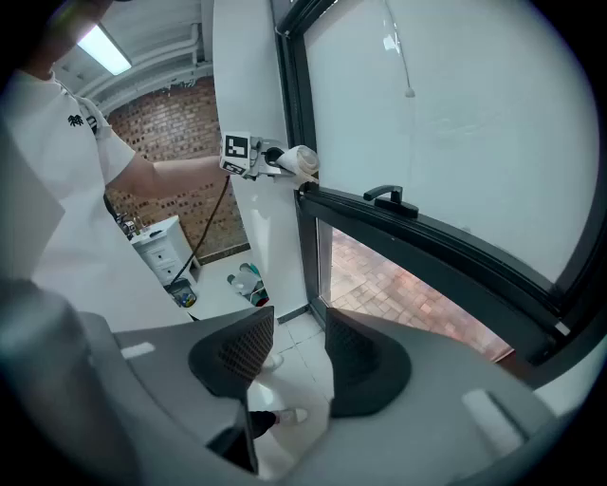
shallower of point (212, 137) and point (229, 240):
point (212, 137)
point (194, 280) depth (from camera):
52.6 in
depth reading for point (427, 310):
35.5 in
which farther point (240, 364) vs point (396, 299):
point (396, 299)
